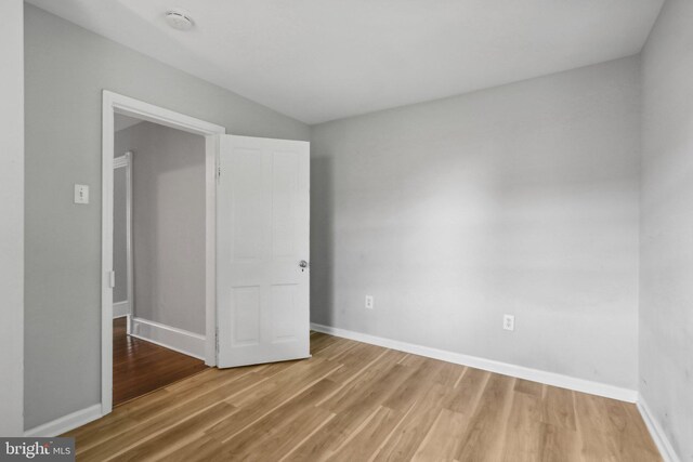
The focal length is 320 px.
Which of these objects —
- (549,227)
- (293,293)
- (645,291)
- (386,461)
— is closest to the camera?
(386,461)

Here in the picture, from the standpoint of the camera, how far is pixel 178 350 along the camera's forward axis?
3283 mm

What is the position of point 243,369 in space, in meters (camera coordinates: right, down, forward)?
(-0.92, 1.23, 2.80)

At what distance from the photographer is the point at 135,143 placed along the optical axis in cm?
382

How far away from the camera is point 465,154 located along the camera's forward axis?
9.59 ft

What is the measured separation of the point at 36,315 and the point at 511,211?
3.38 meters

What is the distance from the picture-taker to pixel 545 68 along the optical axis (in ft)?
8.13

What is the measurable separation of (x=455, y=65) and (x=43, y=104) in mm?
2734

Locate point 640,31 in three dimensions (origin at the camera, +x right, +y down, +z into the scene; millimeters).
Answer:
(1881, -1275, 2020)

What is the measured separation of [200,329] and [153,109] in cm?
204

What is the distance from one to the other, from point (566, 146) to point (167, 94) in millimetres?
3160

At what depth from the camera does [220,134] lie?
2816mm

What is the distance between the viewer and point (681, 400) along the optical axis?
5.10 feet

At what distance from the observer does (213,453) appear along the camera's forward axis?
1.73 m

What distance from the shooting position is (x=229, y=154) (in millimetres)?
2805

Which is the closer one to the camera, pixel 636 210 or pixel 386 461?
pixel 386 461

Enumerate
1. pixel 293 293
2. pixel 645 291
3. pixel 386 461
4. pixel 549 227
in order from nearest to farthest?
pixel 386 461 < pixel 645 291 < pixel 549 227 < pixel 293 293

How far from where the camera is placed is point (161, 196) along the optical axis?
140 inches

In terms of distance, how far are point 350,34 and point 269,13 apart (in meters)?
0.53

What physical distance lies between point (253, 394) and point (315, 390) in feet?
1.52

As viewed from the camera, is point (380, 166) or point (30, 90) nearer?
point (30, 90)

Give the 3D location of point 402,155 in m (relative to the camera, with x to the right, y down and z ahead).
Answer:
(0.58, -0.79, 3.27)

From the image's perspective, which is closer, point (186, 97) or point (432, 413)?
point (432, 413)
